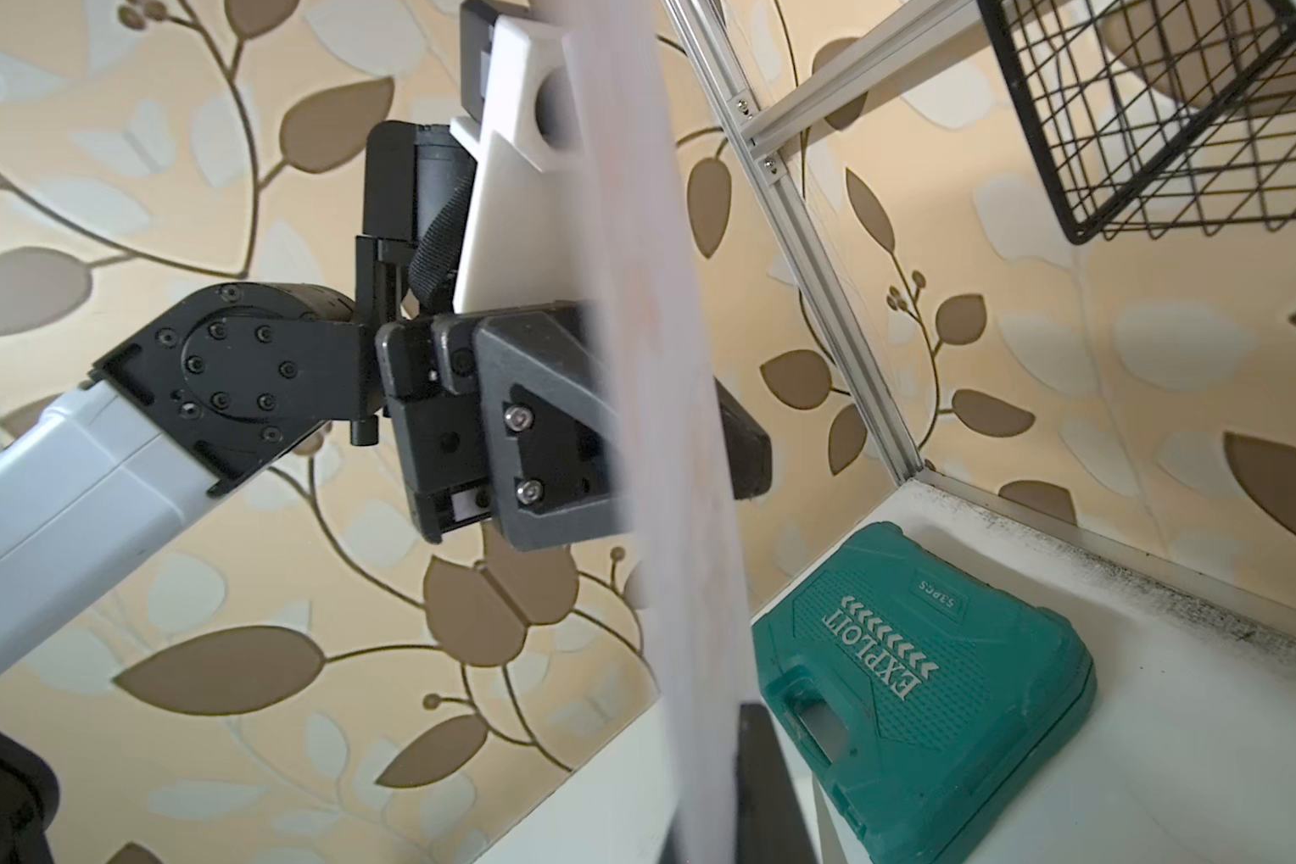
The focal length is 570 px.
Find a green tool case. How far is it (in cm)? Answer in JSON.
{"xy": [930, 688], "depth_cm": 39.9}
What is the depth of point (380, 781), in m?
0.600
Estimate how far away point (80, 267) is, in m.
0.454
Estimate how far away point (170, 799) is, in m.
0.534
